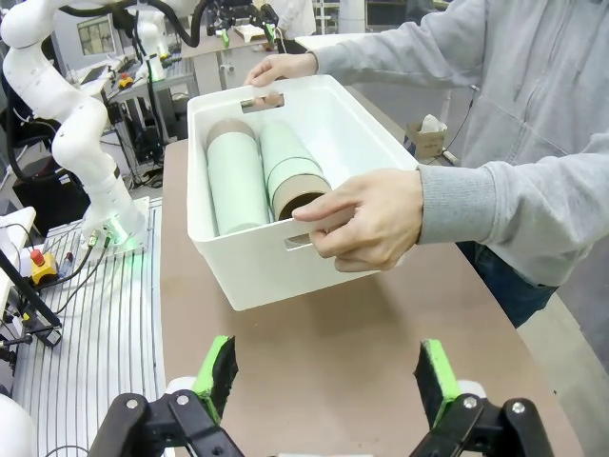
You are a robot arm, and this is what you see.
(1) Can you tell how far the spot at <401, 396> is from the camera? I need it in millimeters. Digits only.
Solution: 462
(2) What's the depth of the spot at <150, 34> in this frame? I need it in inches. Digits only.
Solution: 69.2
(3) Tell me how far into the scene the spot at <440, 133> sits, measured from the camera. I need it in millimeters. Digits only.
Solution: 2370
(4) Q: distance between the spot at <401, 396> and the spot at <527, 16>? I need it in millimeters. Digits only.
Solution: 656
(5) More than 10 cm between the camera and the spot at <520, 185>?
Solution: Yes.
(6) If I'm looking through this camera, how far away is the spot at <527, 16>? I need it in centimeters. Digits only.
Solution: 39.8
